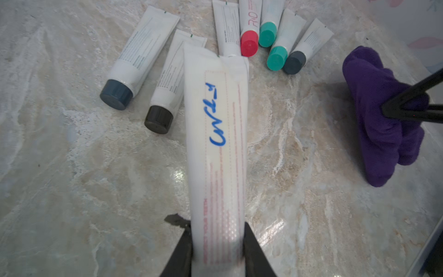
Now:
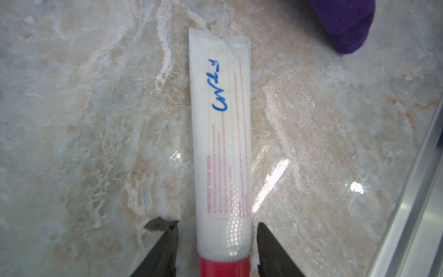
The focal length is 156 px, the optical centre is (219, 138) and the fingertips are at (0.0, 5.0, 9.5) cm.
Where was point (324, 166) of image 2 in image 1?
[351, 256]
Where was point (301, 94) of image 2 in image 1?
[345, 207]
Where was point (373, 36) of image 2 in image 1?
[390, 187]
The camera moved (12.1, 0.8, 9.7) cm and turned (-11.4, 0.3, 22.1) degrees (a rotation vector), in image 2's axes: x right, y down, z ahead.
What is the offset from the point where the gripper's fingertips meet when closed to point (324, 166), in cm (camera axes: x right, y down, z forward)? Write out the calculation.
Same point in image 1: (351, 256)
Lens distortion: small
Without the rotation = (351, 256) rotated by (11.4, -0.3, -22.1) degrees = (364, 163)
Disparity in x = 364 - 324 = 40 px
Pixels from centre = 364 - 219 = 145 px
Depth = (focal length * move right - pixels from centre * move ahead) / disparity = (156 * 12.1 - 145 * 9.7) / 40 = (1887.6 - 1406.5) / 40 = 481.1 / 40 = 12.0 cm
Right of the camera ~ 8.1 cm
Down from the camera ~ 2.0 cm
Offset = (right, down, depth) - fingertips = (8.1, 2.0, 12.0) - (0.0, 5.0, 9.5) = (8.1, -3.0, 2.5) cm
Is that point where the fingertips would close? no
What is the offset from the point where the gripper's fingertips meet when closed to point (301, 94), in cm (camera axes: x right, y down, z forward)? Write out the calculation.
Same point in image 1: (345, 207)
Lens distortion: small
Without the rotation = (345, 207) rotated by (11.4, -0.3, -22.1) degrees = (350, 124)
Disparity in x = 350 - 301 = 49 px
Pixels from centre = 350 - 219 = 131 px
Depth = (focal length * move right - pixels from centre * move ahead) / disparity = (156 * 12.1 - 131 * 9.7) / 49 = (1887.6 - 1270.7) / 49 = 616.9 / 49 = 12.6 cm
Right of the camera ~ 6.6 cm
Down from the camera ~ -3.4 cm
Offset = (right, down, depth) - fingertips = (6.6, -3.4, 12.6) - (0.0, 5.0, 9.5) = (6.6, -8.4, 3.1) cm
Is that point where the fingertips would close? no
